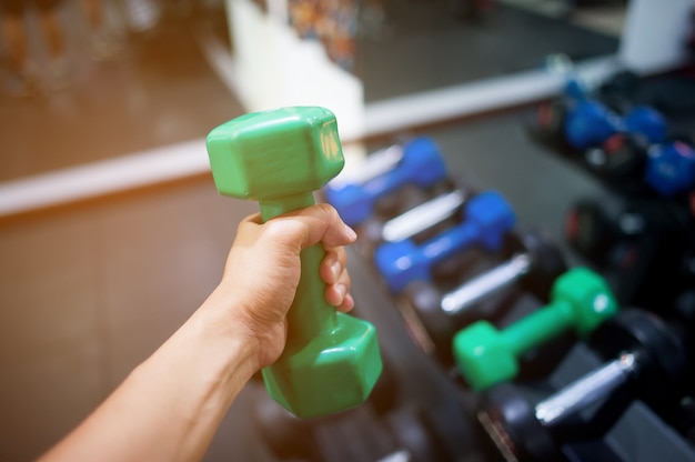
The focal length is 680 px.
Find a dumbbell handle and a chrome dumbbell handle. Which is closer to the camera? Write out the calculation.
Dumbbell handle: at (310, 282), depth ≈ 42.9 cm
Chrome dumbbell handle: at (586, 390), depth ≈ 61.9 cm
Depths: 42.9 < 61.9
Closer to the camera: dumbbell handle
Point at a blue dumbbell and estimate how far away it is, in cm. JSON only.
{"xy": [447, 242], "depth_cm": 92.6}
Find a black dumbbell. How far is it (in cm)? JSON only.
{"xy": [483, 288], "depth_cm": 79.3}
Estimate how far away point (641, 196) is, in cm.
108.9
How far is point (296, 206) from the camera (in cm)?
41.2
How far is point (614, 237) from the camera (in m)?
0.952
